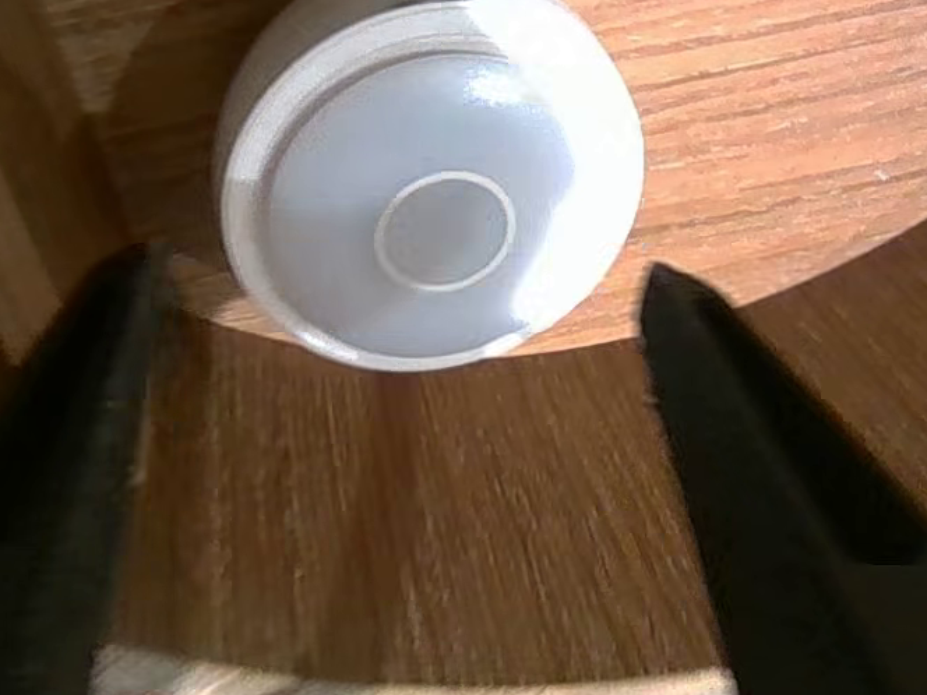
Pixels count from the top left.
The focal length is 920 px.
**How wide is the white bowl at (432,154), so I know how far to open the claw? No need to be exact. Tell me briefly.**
Side to side, the width of the white bowl at (432,154) is about 8 centimeters.

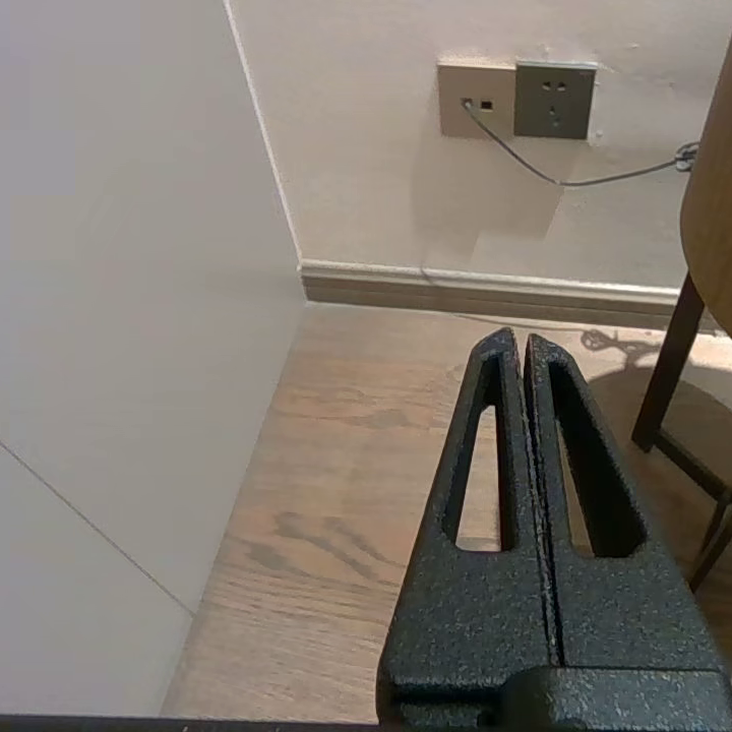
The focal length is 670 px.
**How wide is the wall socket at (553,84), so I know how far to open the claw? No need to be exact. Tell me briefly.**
Side to side, the width of the wall socket at (553,84) is about 9 centimeters.

